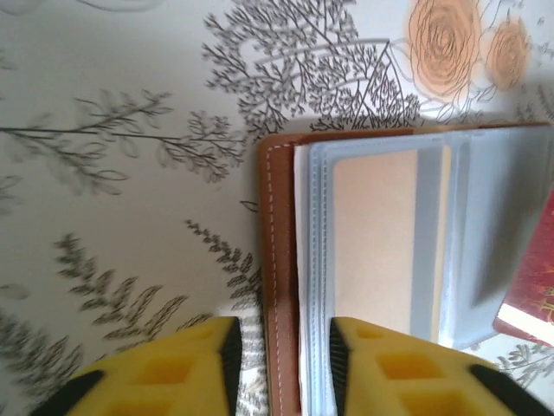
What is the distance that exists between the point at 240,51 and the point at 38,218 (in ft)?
0.207

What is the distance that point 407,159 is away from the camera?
0.112 metres

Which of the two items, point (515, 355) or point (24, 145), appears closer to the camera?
point (24, 145)

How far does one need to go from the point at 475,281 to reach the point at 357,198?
8.3 cm

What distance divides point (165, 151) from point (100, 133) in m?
0.015

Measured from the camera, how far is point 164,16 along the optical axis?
3.10 inches

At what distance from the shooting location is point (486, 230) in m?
0.144

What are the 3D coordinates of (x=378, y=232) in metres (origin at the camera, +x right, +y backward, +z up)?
(0.033, -0.113, -0.008)

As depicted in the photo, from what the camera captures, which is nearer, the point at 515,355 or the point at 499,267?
the point at 499,267

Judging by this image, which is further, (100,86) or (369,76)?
(369,76)

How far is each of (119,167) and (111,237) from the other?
17mm

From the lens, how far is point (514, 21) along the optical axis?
0.465 feet

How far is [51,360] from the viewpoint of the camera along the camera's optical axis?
8.0cm

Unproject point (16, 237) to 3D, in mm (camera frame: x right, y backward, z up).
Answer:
(-58, -73, -6)

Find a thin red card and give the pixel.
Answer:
[530,290]

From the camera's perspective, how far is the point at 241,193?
0.316 ft

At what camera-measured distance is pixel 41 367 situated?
8.0 cm

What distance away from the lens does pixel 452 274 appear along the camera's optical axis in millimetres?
138
